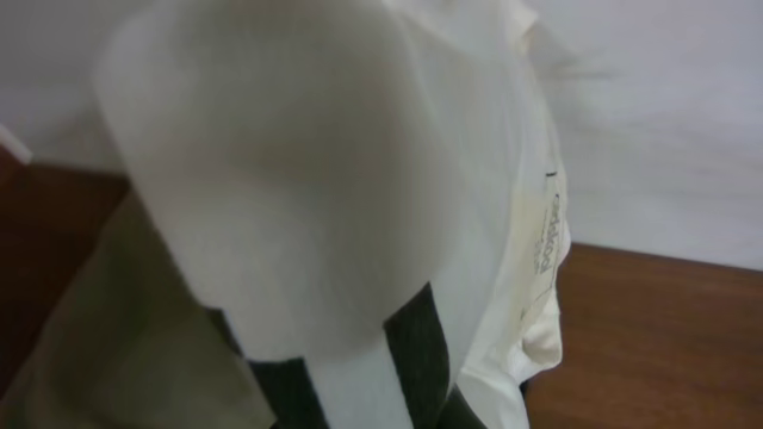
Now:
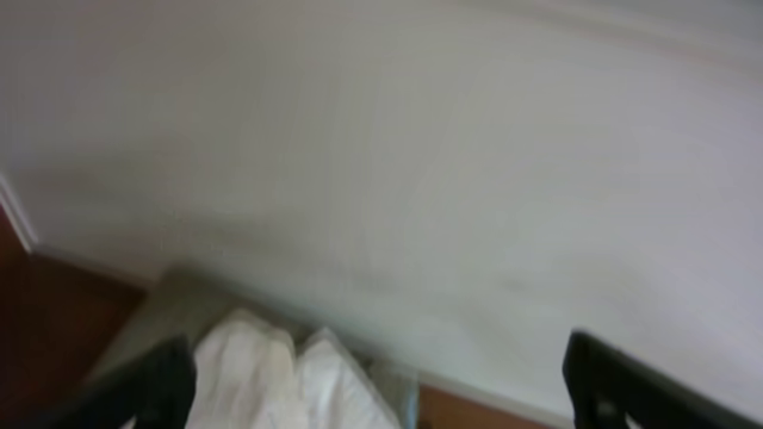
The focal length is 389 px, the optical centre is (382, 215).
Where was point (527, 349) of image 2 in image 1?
[589, 169]
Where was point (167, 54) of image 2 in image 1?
out of view
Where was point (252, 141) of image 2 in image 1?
out of view
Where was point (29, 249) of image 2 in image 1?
[26, 162]
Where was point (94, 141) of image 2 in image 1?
out of view
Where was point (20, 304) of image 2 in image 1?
[31, 214]
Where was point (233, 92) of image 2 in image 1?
out of view
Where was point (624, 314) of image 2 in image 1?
[733, 86]
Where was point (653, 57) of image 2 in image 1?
out of view
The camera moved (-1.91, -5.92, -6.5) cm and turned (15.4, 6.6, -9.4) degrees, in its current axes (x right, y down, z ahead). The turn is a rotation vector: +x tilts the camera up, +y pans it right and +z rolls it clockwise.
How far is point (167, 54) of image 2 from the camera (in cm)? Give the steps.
Same point in image 1: out of view, so can't triangulate
Estimated depth ≈ 27.2 cm
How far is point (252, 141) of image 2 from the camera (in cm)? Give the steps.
Same point in image 1: out of view, so can't triangulate
Estimated depth ≈ 29.8 cm
